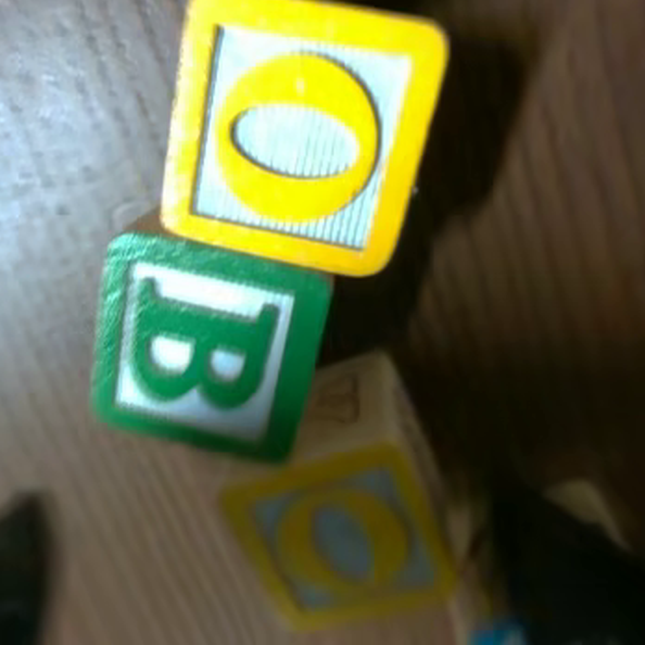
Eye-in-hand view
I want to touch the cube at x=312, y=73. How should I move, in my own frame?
0.7 centimeters to the right, 6.7 centimeters up, 0.1 centimeters back.
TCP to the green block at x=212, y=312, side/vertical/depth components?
0.5 centimeters to the left, 3.8 centimeters up, 0.0 centimeters forward.
